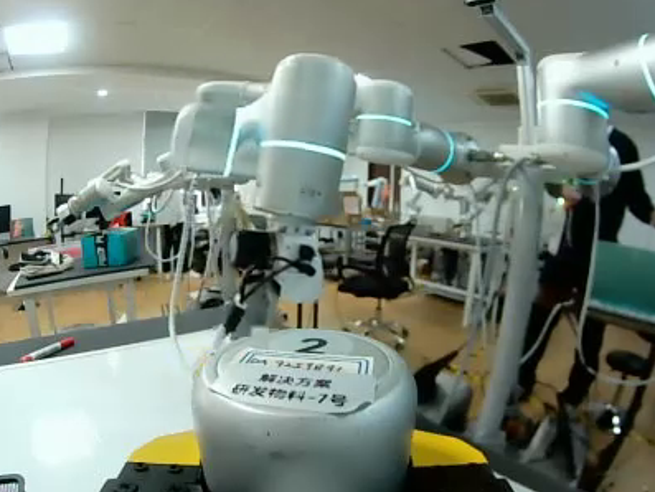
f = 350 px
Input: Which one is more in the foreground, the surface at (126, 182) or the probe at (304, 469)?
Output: The probe at (304, 469).
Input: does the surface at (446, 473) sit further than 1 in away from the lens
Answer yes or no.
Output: Yes.
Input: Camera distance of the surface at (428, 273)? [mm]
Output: 4111 mm.
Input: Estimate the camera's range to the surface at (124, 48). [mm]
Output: 2696 mm.
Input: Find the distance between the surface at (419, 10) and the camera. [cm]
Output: 229.2 cm.
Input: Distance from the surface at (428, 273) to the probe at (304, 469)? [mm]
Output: 4246 mm.
